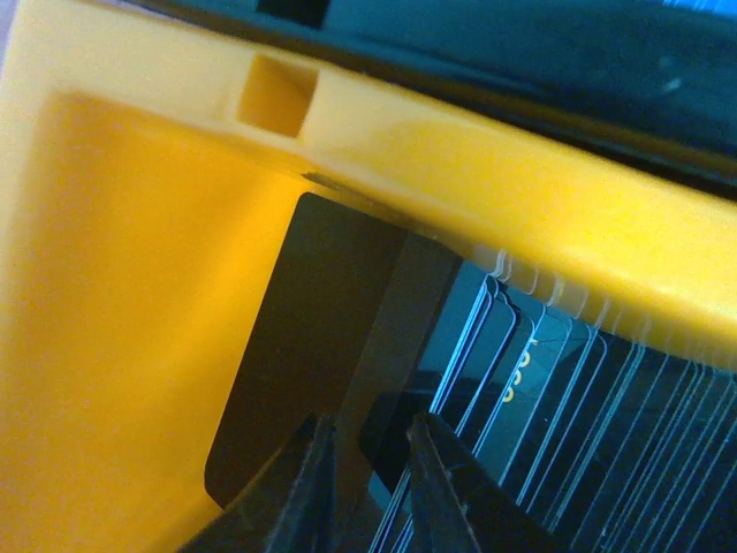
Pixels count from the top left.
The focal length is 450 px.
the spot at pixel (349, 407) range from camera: 10.9 cm
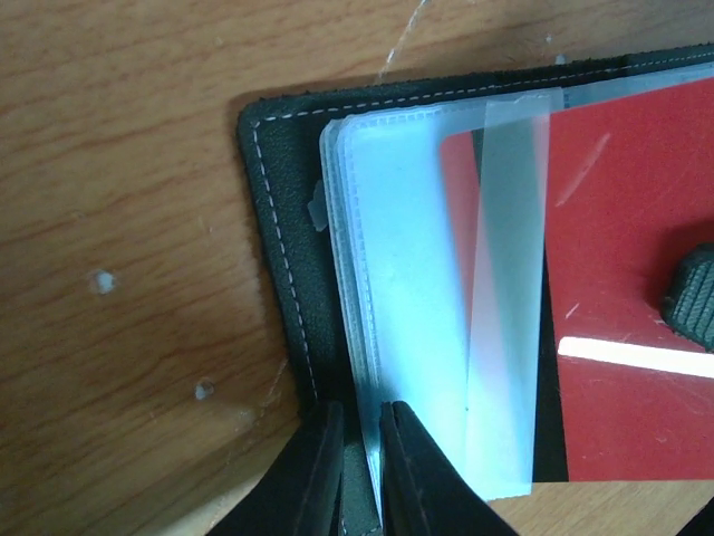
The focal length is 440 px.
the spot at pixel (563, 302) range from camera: 8.7 cm
